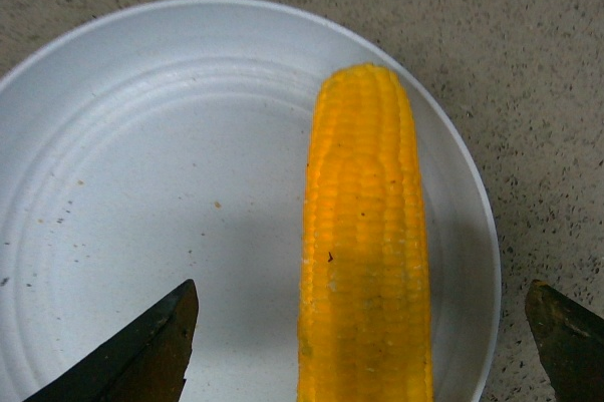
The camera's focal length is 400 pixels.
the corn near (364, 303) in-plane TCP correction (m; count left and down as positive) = -0.01, +0.02
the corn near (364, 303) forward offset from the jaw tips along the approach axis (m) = 0.02
